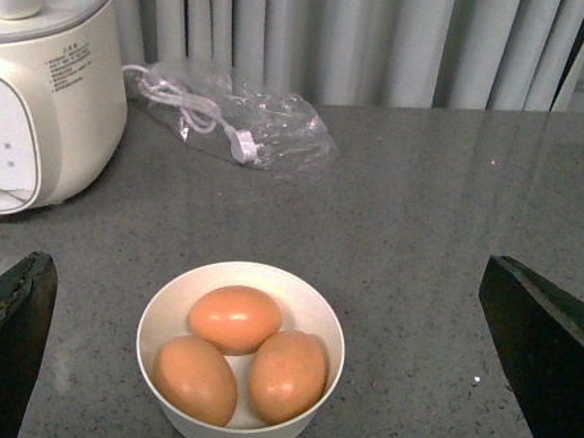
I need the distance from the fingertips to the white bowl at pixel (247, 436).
0.196 m
